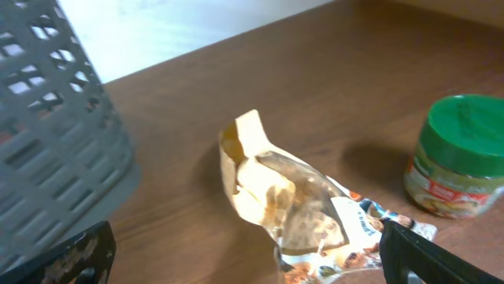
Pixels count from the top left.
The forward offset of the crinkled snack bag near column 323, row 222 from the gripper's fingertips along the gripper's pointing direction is 7.8 cm.
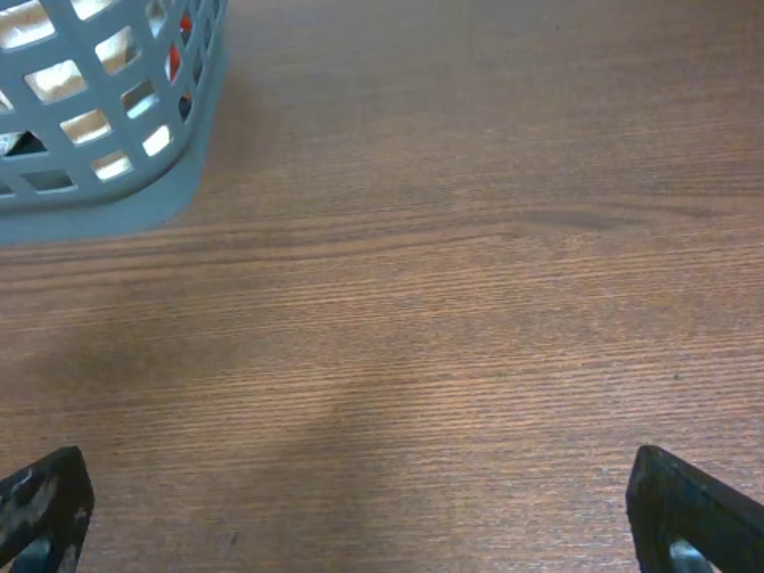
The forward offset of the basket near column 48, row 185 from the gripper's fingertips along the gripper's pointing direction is 18.2 cm.
